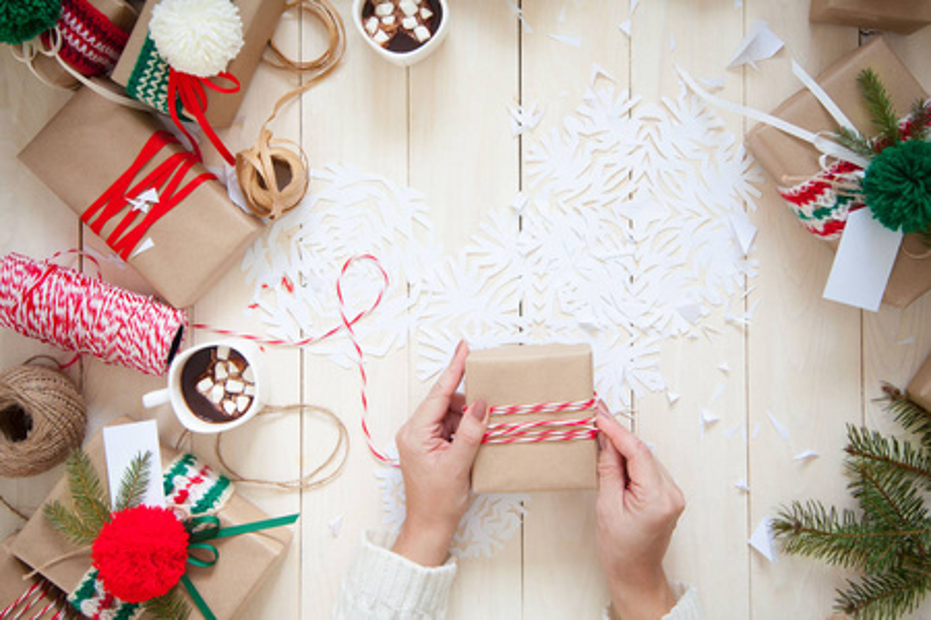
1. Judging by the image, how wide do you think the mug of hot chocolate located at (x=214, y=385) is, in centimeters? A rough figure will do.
Roughly 7 cm.
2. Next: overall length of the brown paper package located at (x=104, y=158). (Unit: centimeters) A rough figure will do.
Roughly 19 cm.
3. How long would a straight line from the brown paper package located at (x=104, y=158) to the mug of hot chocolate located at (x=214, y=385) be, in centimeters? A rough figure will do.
Roughly 20 cm.
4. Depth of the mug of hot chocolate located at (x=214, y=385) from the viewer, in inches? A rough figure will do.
Roughly 33 in.
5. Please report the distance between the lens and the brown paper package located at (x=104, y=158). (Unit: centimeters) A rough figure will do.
Roughly 82 cm.
